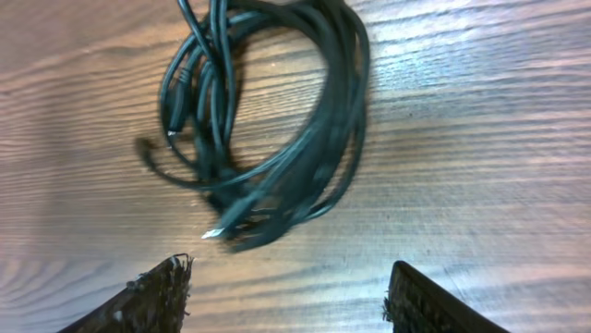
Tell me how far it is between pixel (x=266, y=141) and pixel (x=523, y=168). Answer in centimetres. 13 cm
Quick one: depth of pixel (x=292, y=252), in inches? 7 in
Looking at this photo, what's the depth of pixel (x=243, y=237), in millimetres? 191 mm
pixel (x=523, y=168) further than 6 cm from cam yes
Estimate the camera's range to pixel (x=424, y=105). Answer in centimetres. 15 cm
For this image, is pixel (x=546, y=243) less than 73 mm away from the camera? no
